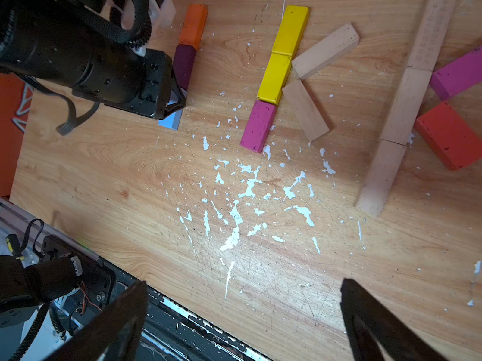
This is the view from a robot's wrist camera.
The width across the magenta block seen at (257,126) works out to 32 millimeters.
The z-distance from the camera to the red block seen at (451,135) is 200 millimeters.
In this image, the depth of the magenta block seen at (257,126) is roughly 269 millimeters.
